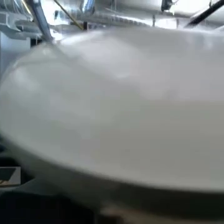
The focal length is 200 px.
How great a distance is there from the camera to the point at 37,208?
49mm

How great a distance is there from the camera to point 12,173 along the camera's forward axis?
2.714 metres

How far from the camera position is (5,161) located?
3.015 feet

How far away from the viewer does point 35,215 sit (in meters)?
0.047

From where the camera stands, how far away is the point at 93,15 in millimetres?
4186

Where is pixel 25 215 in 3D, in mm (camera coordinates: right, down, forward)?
(-18, 22, 44)

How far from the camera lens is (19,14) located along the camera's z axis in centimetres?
487.2

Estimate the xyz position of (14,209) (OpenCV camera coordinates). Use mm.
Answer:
(-19, 19, 41)

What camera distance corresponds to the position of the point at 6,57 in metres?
5.371

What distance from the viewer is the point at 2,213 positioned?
0.127 ft

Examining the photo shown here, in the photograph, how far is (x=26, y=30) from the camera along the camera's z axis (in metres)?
5.489
